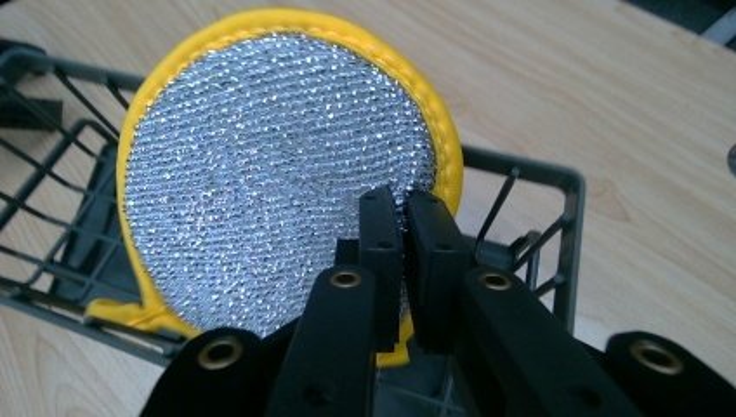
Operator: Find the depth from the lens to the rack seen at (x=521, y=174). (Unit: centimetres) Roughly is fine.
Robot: 12
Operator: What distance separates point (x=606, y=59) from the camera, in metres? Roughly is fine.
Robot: 0.28
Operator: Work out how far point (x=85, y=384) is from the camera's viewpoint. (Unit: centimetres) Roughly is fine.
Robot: 19
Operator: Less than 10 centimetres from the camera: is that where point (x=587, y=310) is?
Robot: no
